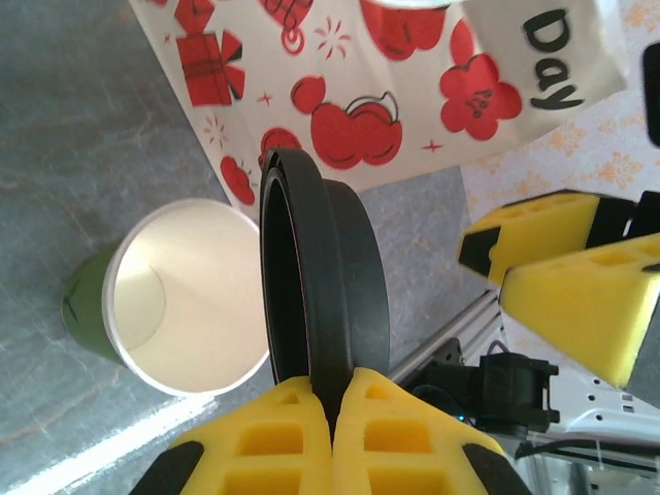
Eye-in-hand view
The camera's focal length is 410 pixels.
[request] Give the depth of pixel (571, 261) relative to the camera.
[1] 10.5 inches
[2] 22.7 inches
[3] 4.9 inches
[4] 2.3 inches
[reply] 3
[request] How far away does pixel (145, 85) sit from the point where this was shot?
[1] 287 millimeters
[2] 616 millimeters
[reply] 1
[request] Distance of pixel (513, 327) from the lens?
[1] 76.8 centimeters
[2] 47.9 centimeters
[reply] 1
